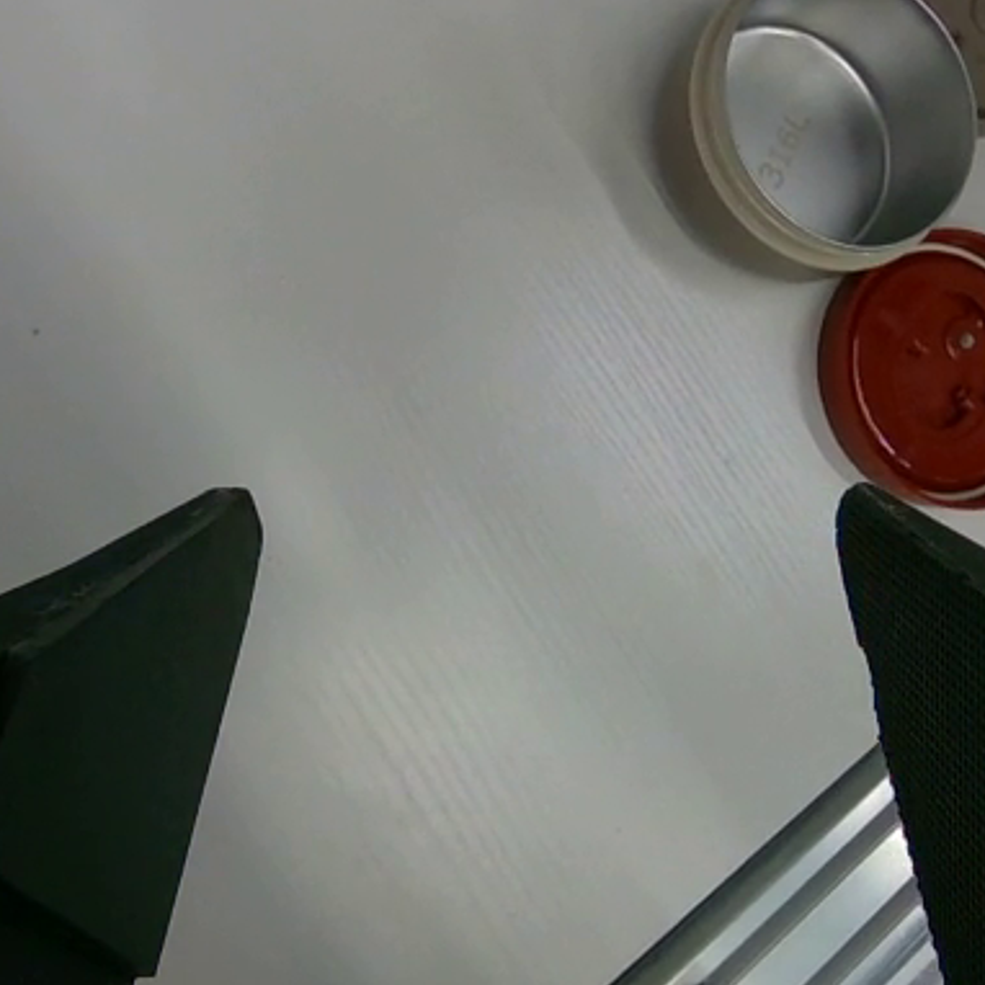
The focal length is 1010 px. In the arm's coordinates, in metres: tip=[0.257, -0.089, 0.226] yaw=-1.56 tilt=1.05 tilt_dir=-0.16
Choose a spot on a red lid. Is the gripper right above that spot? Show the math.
Red lid: at (950, 375)
Where the gripper would land: (374, 527)
Offset right in the image ≈ 0.239 m
Offset up in the image ≈ 0.063 m
Image right, in the arm's axes = (cos(yaw), sin(yaw)) = (cos(-1.56), sin(-1.56)) = (0.011, -1.000)
Image up, in the arm's axes = (-sin(yaw), cos(yaw)) = (1.000, 0.011)
Move = offset right × image right + offset up × image up = 0.239 × (0.011, -1.000) + 0.063 × (1.000, 0.011) = (0.066, -0.238) m
Target = tip + move = (0.257, -0.089) + (0.066, -0.238) = (0.323, -0.327) m
Distance to move = √(0.066² + (-0.238)²) = 0.247 m
Lined up (within 0.02 m)? 0.247 ≥ 0.02, so no
